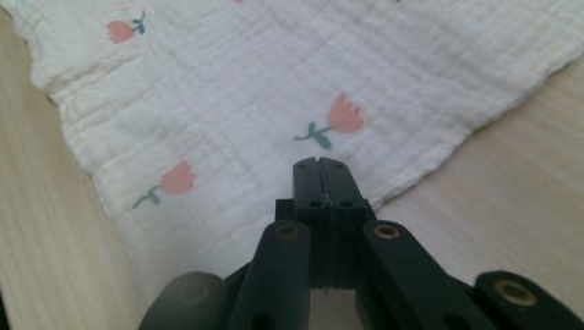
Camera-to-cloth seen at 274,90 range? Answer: 13.6 centimeters
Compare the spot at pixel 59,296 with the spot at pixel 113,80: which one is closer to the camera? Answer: the spot at pixel 59,296
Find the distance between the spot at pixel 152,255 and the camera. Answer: 11.6 centimeters
